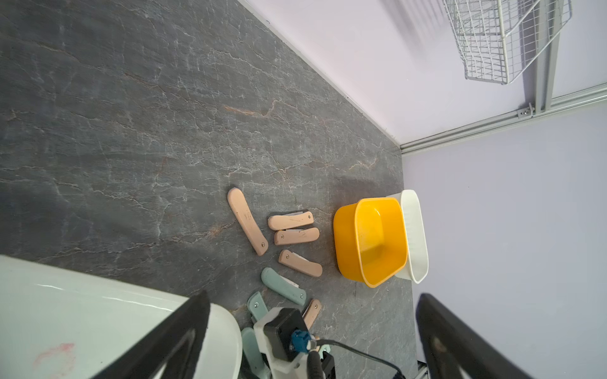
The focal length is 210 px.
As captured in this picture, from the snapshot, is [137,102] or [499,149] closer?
[137,102]

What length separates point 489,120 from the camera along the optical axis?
2.334ft

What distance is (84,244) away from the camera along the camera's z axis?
19.3 centimetres

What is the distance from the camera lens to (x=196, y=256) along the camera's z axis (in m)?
0.26

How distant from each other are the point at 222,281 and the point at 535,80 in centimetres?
82.2

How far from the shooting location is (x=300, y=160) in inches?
16.34

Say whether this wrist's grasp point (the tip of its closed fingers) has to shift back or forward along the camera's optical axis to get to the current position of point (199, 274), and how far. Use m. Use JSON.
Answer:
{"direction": "forward", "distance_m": 0.161}

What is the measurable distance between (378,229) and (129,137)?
1.813 ft

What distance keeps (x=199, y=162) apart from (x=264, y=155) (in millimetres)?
105

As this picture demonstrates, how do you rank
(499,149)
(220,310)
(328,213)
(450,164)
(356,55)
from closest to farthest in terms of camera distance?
(220,310)
(328,213)
(356,55)
(499,149)
(450,164)

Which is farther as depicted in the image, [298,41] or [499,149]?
[499,149]

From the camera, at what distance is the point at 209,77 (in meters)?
0.30

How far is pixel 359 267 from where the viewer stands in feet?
1.28

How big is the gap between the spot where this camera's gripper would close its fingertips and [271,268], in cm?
25.1

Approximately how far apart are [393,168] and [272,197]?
551 mm

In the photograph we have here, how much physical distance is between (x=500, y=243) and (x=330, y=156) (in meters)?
0.61

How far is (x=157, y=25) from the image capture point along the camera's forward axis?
0.27 m

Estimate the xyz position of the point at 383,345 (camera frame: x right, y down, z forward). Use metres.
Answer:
(0.194, 0.370, 0.530)

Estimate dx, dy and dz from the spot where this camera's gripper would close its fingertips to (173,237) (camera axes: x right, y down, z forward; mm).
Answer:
(-152, 4, 148)

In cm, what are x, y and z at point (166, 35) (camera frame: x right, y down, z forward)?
(-17.9, -18.2, 27.2)

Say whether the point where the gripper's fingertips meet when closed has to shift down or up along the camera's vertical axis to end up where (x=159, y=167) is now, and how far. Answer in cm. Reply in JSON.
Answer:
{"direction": "up", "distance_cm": 7.1}

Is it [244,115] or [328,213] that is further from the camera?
[328,213]

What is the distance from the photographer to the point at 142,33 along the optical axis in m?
0.25

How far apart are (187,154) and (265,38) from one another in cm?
26.8

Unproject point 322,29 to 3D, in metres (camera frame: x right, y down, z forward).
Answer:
(0.035, -0.311, 0.448)

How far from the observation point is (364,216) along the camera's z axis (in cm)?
55.3

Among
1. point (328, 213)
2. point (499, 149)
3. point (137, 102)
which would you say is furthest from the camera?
point (499, 149)
